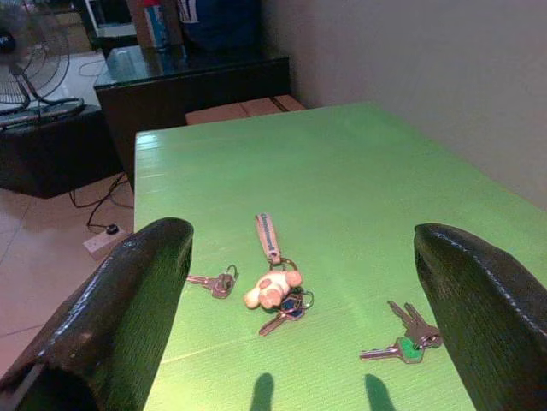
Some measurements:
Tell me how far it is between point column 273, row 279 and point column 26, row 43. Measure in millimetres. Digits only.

1377

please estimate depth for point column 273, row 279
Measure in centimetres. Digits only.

30.4

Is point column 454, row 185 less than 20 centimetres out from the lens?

no

